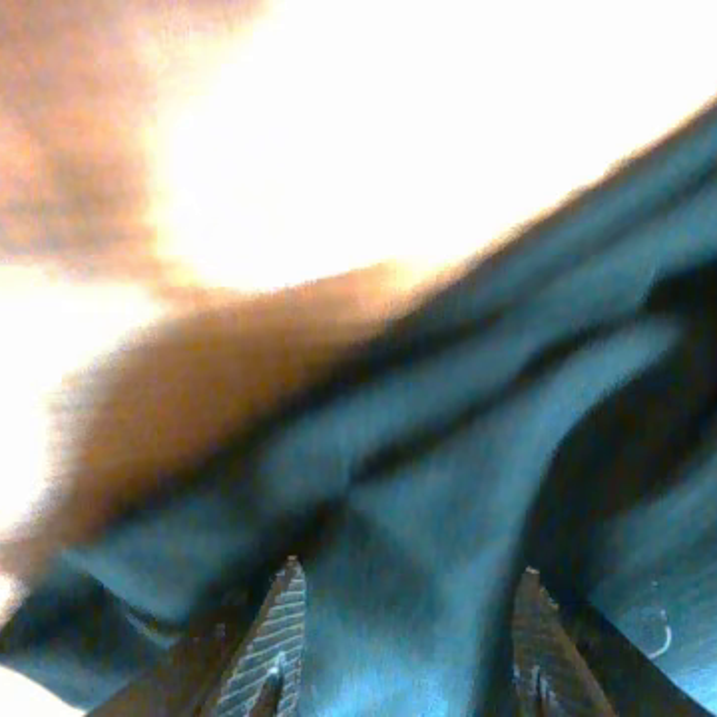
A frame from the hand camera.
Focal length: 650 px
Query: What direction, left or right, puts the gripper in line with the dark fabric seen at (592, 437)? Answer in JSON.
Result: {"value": "right"}
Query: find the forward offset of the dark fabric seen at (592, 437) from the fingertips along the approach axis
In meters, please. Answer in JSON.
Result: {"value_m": 0.050}
